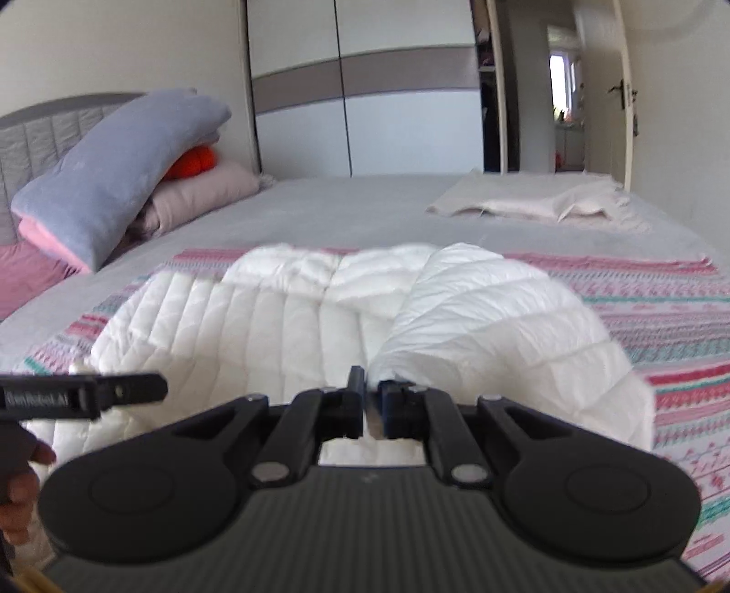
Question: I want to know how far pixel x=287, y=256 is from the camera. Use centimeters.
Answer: 40.9 cm

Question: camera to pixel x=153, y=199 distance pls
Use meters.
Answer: 0.852 m

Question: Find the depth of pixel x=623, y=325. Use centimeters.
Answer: 30.0 cm

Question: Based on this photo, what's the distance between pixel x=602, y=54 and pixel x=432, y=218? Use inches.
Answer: 79.8 in

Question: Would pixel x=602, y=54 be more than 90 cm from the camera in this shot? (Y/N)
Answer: Y

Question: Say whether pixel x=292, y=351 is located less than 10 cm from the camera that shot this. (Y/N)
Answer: N

